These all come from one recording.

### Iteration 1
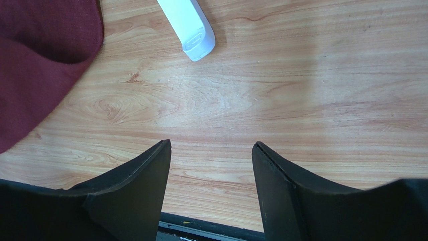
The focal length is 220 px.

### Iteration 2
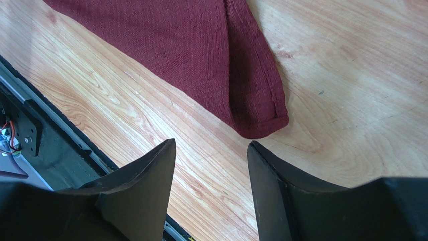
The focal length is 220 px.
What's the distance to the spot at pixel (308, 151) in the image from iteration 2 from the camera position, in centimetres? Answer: roughly 15.1 centimeters

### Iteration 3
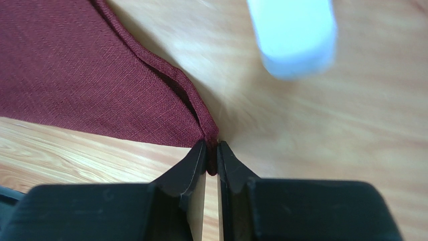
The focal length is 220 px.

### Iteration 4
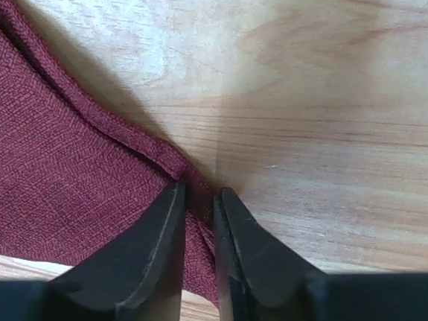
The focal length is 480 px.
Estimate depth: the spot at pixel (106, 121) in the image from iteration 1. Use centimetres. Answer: roughly 31.4 centimeters

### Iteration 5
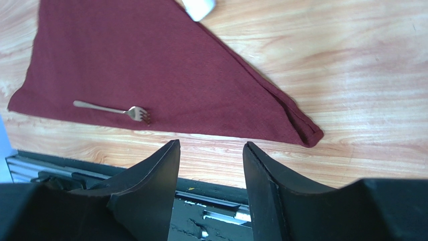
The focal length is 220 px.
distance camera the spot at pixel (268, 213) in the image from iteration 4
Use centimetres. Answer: roughly 15.3 centimeters
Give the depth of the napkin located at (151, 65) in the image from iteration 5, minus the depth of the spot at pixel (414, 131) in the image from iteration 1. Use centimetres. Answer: 13.3 centimeters
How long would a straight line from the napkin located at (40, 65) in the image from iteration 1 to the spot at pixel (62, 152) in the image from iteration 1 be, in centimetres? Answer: roughly 15.0 centimeters
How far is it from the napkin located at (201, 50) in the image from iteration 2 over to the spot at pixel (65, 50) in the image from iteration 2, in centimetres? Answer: roughly 19.0 centimeters
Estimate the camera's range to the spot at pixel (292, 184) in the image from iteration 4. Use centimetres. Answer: roughly 14.4 centimeters
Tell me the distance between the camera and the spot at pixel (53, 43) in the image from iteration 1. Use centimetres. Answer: roughly 30.3 centimeters
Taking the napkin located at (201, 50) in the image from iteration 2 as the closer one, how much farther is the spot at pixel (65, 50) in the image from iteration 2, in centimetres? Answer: roughly 8.8 centimeters
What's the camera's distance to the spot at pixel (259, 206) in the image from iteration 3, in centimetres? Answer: roughly 3.2 centimeters
